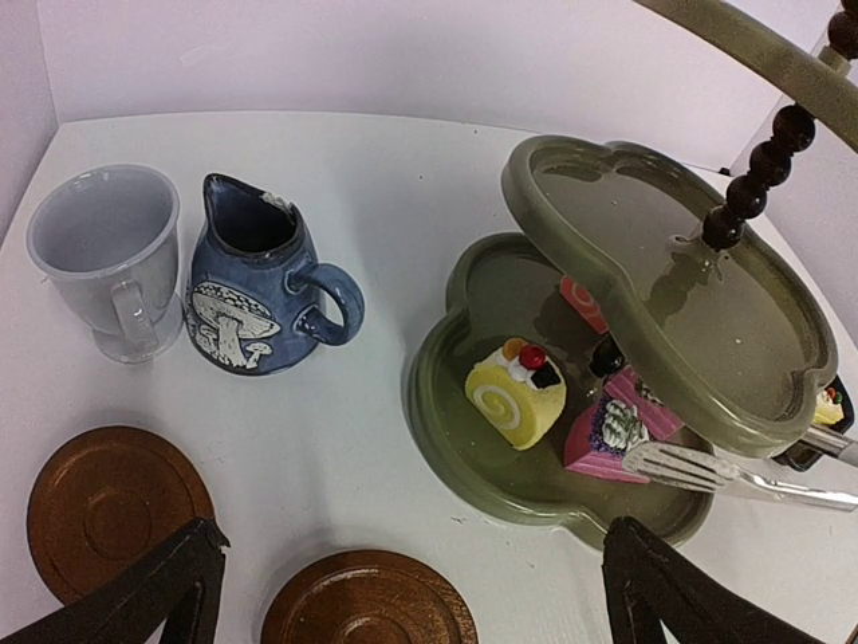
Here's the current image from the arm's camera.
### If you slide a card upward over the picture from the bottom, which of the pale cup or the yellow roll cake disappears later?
the pale cup

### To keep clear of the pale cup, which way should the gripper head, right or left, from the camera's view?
right

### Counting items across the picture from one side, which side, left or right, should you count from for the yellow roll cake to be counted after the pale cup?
left

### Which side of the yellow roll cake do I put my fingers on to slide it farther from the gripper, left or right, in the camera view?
left

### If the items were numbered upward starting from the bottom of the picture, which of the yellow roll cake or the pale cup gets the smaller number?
the yellow roll cake

